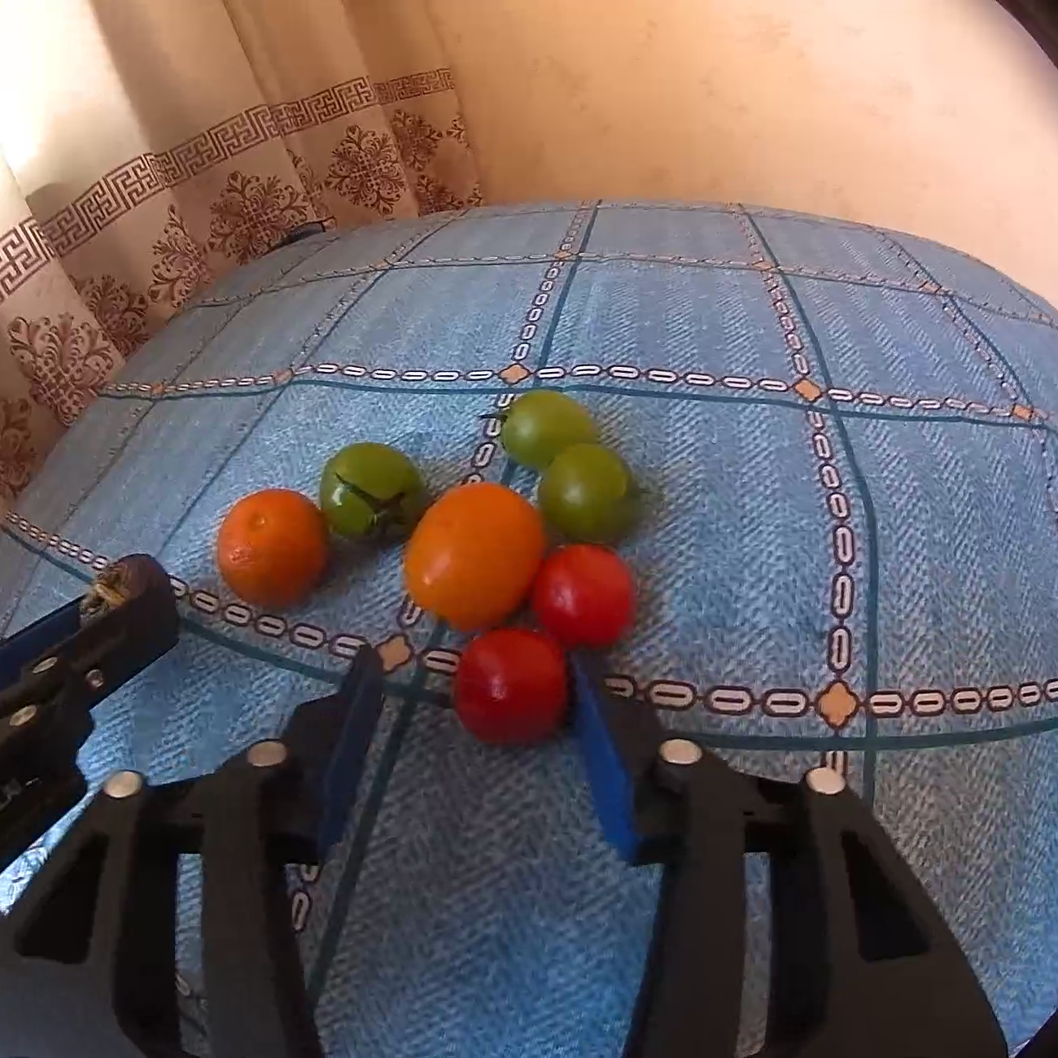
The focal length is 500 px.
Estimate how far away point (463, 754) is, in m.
0.12
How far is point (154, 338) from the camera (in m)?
0.36
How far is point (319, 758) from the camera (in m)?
0.08
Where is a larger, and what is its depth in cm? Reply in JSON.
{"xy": [475, 554], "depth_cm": 12.5}
